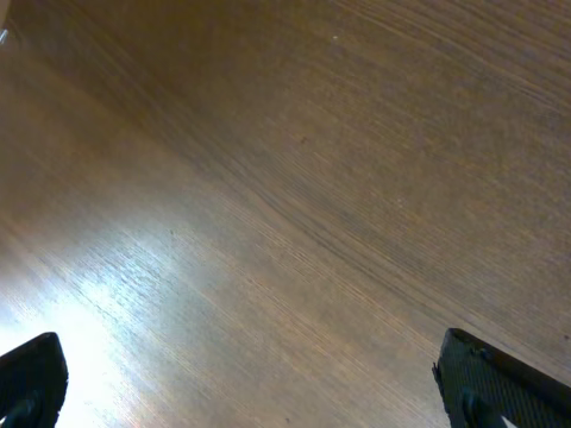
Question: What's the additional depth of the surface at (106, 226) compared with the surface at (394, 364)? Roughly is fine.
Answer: about 8cm

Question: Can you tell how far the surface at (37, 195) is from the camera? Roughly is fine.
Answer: about 42cm

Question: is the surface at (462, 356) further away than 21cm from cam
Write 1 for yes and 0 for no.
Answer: 0

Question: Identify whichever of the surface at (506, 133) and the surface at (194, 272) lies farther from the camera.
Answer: the surface at (194, 272)

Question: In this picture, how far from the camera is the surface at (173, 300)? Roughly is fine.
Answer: about 37cm

